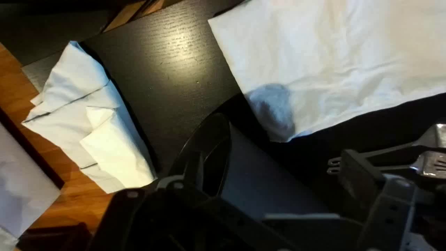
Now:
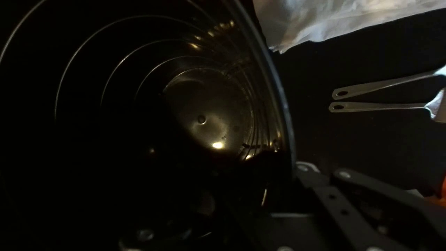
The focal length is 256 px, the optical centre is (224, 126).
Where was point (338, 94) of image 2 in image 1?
[333, 162]
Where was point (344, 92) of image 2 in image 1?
[336, 161]
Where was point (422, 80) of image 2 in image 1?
[402, 149]
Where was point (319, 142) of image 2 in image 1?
[325, 193]
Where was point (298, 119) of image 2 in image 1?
[304, 179]
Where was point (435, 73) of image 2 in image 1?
[413, 144]
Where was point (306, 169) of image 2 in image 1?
on the gripper
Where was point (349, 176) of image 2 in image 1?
on the gripper
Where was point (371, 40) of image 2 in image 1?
[352, 127]
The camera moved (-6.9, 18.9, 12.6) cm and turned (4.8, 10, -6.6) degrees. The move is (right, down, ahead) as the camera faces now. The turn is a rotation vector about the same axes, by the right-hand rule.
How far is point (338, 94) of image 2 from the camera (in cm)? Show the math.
In image 1: (333, 162)
Lens distortion: small
Without the rotation = (333, 162) rotated by (-4.8, -10, 6.6) degrees = (279, 191)
Disparity in y = 191 − 94 = 97 px
Pixels from centre = 191 − 126 = 65 px
Depth = (focal length × move down − pixels from centre × move ahead) / disparity = (256 × 18.9 − 65 × 12.6) / 97 = (4838.4 − 819) / 97 = 4019.4 / 97 = 41.4 cm
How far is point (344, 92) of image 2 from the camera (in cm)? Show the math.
In image 1: (336, 161)
Lens distortion: small
Without the rotation = (336, 161) rotated by (-4.8, -10, 6.6) degrees = (282, 190)
Disparity in y = 190 − 92 = 98 px
Pixels from centre = 190 − 126 = 64 px
Depth = (focal length × move down − pixels from centre × move ahead) / disparity = (256 × 18.9 − 64 × 12.6) / 98 = (4838.4 − 806.4) / 98 = 4032 / 98 = 41.1 cm
